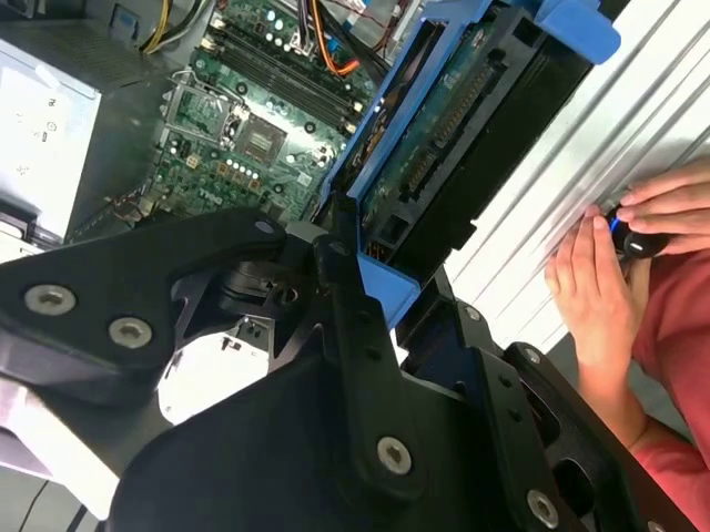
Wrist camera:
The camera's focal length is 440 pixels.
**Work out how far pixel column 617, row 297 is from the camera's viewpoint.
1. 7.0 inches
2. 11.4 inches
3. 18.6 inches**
3

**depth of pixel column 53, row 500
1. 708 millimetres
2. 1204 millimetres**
2

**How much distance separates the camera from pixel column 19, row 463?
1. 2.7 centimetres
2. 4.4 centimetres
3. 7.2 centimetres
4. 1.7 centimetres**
3

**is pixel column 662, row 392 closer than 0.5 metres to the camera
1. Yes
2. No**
2

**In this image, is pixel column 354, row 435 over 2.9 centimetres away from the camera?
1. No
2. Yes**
2

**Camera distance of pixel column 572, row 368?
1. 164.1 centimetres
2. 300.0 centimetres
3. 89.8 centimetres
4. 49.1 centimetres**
3

